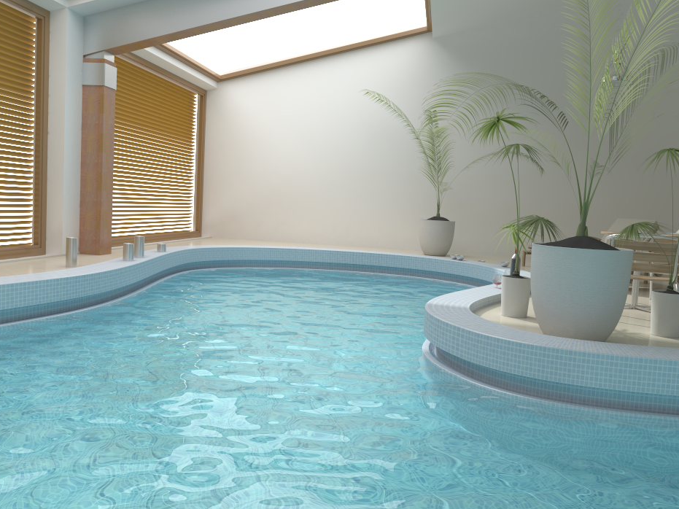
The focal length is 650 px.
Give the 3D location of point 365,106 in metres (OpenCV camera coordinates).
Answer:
(0.51, -2.94, 12.81)

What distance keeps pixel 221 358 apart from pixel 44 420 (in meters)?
1.49

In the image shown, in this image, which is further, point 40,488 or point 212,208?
point 212,208

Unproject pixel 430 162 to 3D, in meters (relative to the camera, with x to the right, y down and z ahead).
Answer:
(1.79, -1.81, 12.68)

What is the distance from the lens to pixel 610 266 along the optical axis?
13.5 feet

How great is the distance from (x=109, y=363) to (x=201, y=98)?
9890 mm

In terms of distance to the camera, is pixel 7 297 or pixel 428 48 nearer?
pixel 7 297

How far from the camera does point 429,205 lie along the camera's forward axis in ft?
41.8

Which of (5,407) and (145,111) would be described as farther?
(145,111)

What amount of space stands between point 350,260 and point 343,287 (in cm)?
210

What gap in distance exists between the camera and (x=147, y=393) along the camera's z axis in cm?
360

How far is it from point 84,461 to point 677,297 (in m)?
4.06

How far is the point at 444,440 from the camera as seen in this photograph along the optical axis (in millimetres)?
3101

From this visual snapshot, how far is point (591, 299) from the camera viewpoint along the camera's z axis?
4125 mm

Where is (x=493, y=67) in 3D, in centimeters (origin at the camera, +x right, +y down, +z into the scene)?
(296, -359, 1237)

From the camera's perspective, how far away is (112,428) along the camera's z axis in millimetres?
3041

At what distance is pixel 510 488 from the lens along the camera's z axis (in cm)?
259

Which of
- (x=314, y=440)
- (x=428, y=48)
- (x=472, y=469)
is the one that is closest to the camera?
(x=472, y=469)

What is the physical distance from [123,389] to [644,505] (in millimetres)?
2677

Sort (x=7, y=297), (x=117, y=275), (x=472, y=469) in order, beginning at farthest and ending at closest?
(x=117, y=275)
(x=7, y=297)
(x=472, y=469)

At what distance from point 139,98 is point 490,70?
6.49 meters

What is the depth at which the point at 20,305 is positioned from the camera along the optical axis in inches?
207

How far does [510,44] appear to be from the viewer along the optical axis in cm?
1229
